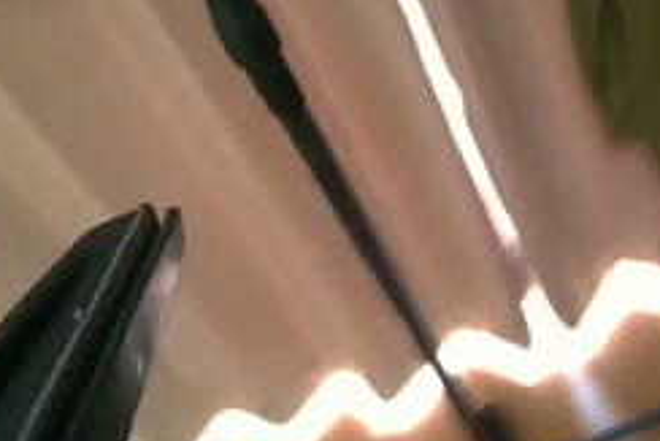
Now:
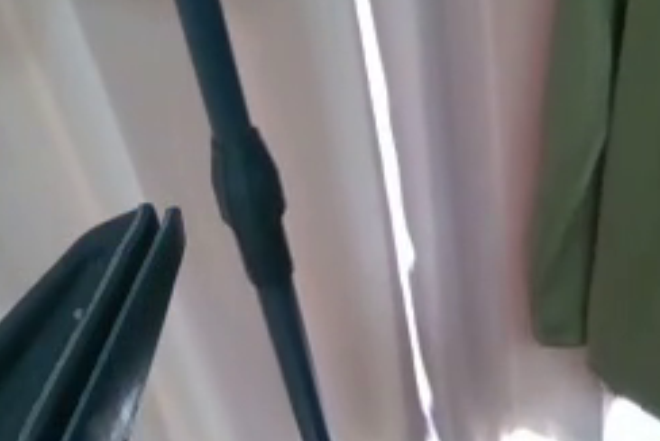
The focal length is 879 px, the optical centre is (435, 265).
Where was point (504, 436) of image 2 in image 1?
[603, 272]
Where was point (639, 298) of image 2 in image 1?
[655, 85]
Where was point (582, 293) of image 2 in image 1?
[610, 96]
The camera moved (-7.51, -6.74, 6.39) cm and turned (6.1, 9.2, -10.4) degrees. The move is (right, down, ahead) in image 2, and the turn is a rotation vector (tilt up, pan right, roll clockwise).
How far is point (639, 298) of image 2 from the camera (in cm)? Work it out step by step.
Same point in image 1: (655, 85)
Lens distortion: small
Corrected for the turn = (655, 85) rotated by (-6.1, -9.2, 10.4) degrees = (527, 212)
Parallax in x = 527 − 639 = -112 px
Pixels from centre = 527 − 435 = 92 px
Depth = (focal length × move right − pixels from centre × move ahead) ÷ parallax = (879 × (-7.51) − 92 × 6.39) ÷ (-112) = (-6601.29 − 587.88) ÷ (-112) = -7189.17 ÷ (-112) = 64.2 cm
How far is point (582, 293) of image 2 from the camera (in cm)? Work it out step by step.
Same point in image 1: (610, 96)
Lens distortion: small
Corrected for the turn = (610, 96) rotated by (-6.1, -9.2, 10.4) degrees = (484, 214)
Parallax in x = 484 − 582 = -98 px
Pixels from centre = 484 − 435 = 49 px
Depth = (focal length × move right − pixels from centre × move ahead) ÷ parallax = (879 × (-7.51) − 49 × 6.39) ÷ (-98) = (-6601.29 − 313.11) ÷ (-98) = -6914.4 ÷ (-98) = 70.6 cm
